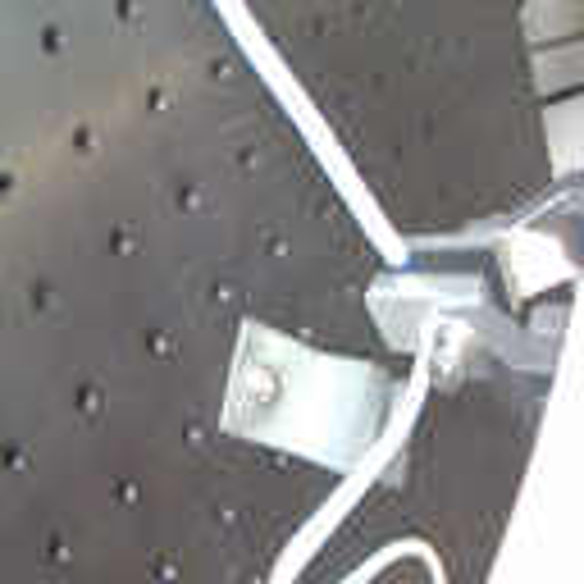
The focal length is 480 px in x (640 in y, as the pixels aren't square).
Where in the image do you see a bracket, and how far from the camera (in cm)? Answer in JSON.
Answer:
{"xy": [321, 399], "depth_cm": 16.6}

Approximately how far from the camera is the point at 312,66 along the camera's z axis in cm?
17.2

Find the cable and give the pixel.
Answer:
(307, 125)

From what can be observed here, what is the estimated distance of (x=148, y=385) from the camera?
137mm

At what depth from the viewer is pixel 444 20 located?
0.223 m

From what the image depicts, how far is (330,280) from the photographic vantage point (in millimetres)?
178

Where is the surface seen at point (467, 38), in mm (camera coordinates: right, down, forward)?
(98, -103, 235)

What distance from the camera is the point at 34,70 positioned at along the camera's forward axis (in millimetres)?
115

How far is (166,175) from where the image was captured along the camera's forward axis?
0.139 metres

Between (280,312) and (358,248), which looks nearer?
(280,312)

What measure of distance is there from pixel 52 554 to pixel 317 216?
123mm

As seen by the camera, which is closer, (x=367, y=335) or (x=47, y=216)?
(x=47, y=216)

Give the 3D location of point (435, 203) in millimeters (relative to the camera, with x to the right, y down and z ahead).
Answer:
(69, -31, 215)

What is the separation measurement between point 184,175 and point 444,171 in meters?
0.133

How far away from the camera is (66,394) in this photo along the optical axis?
0.122m

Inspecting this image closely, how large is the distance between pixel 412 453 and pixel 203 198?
0.422 ft

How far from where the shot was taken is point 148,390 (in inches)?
5.38

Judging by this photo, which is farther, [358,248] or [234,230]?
[358,248]

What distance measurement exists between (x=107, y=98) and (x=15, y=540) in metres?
0.098
